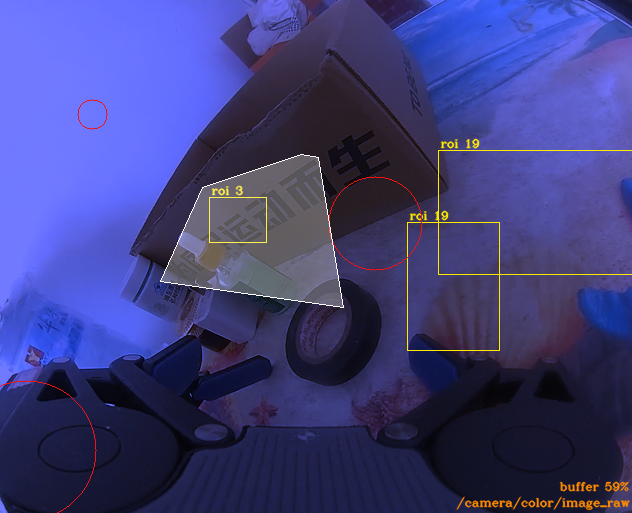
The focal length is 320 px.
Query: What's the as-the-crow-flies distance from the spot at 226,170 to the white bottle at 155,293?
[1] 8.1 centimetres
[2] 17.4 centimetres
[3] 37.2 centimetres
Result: 2
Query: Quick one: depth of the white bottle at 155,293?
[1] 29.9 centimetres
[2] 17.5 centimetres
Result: 1
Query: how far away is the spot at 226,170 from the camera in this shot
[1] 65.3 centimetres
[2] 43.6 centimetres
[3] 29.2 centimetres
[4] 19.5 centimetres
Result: 4
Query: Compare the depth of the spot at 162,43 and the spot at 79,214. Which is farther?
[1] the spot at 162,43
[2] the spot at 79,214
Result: 1
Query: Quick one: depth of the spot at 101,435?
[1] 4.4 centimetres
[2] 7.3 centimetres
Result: 1
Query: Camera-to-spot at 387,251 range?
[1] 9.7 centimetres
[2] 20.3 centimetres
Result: 2
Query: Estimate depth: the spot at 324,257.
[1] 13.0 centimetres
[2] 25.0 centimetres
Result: 2
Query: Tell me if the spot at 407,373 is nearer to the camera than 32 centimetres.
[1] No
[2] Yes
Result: 2
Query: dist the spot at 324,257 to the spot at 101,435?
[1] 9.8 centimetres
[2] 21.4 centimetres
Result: 2
